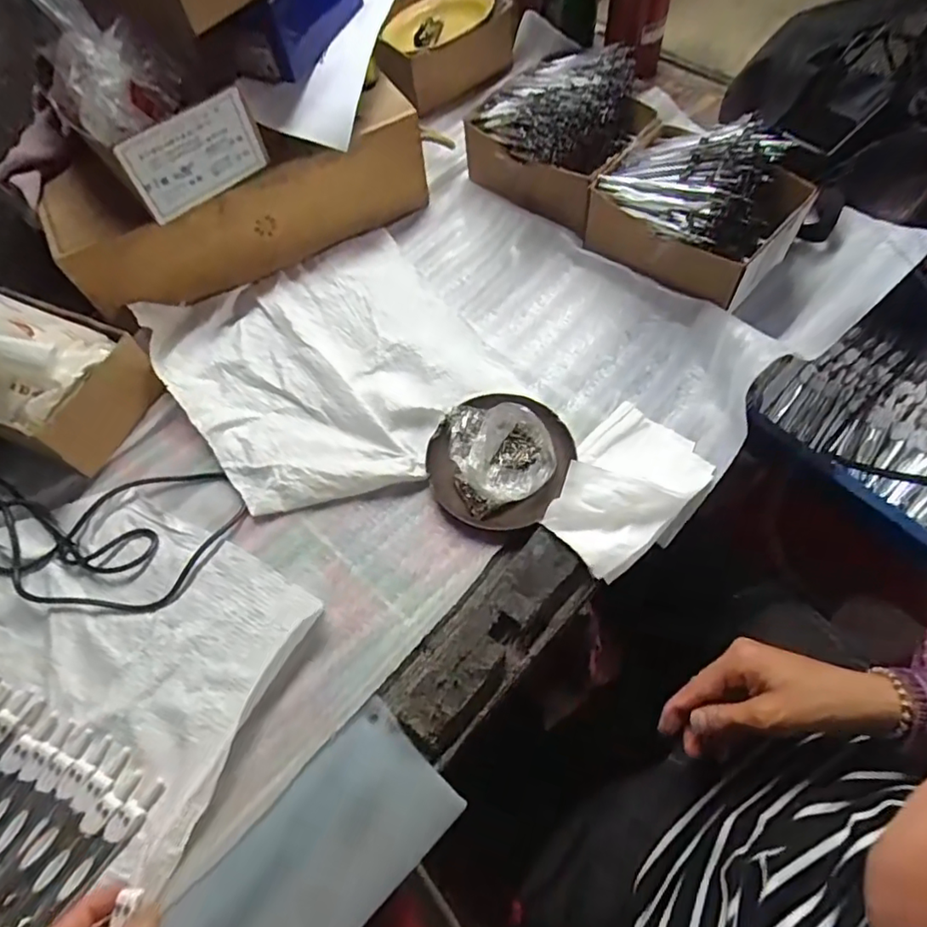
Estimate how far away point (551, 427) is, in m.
0.45
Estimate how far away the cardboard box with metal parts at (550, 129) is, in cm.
58.9
